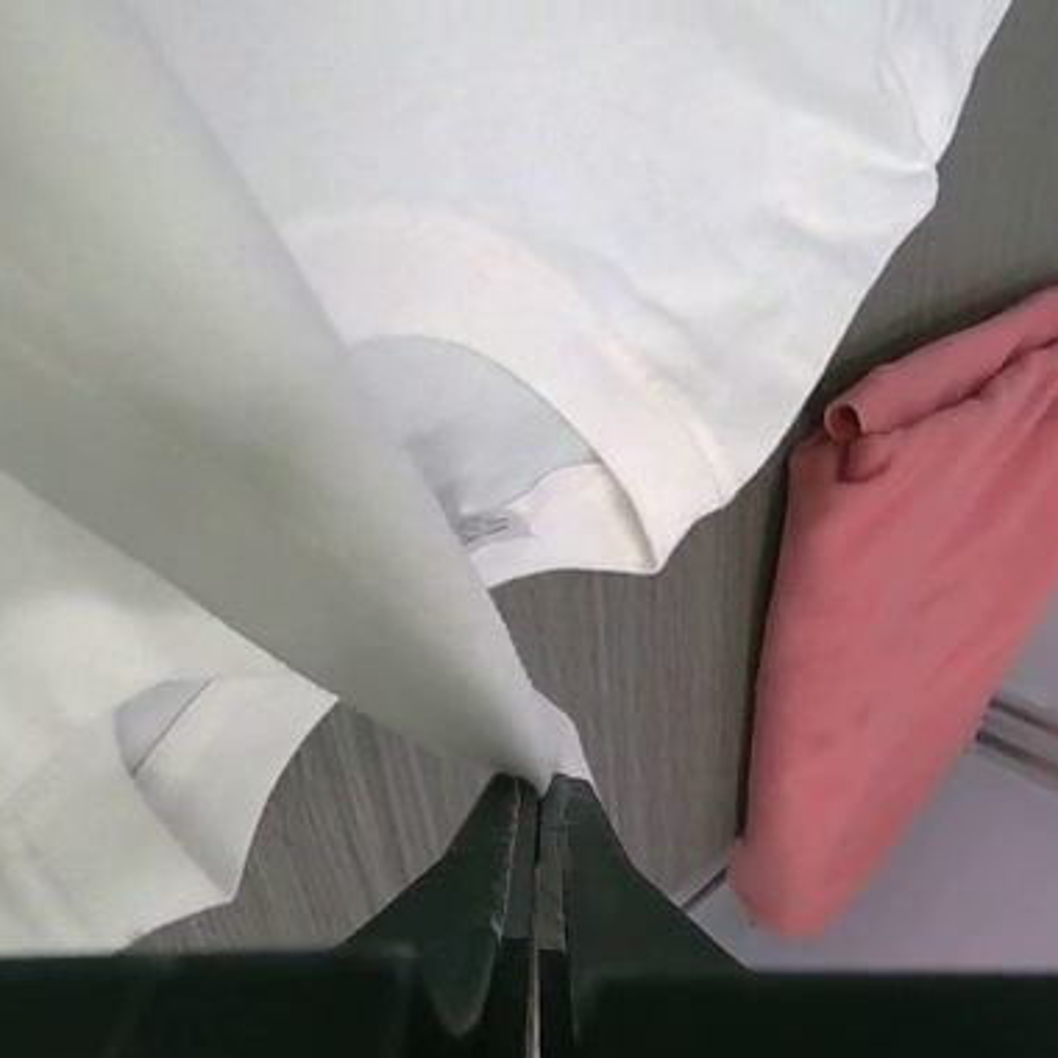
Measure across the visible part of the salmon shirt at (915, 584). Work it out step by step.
Actual span ~ 23.8 cm
Edges: (841, 908), (974, 327)
Span in the image = sqrt((974 - 841)**2 + (908 - 327)**2) = 596 px
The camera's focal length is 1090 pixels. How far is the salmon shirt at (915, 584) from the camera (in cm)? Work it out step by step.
Depth = focal length * actual span / span in the image = 1090 * 23.8 / 596 = 43.5 cm
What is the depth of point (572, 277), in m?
0.254
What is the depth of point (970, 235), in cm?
38.7
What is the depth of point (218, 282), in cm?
15.8
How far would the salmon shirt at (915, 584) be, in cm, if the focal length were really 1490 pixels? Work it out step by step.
Depth = focal length * actual span / span in the image = 1490 * 23.8 / 596 = 59.5 cm
